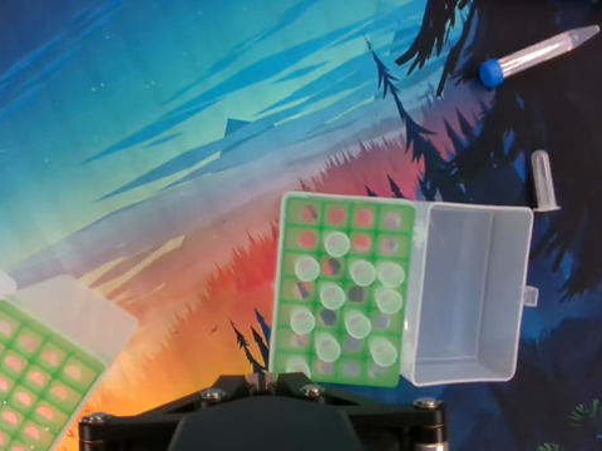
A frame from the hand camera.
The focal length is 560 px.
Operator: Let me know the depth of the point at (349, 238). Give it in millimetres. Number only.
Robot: 366
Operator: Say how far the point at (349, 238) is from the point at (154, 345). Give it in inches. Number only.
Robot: 9.2
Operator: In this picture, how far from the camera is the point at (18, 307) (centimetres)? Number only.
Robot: 36.4
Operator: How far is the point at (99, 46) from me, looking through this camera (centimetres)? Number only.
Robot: 47.6
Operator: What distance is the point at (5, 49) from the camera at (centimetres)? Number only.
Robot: 47.0
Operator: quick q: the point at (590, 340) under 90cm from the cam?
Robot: yes
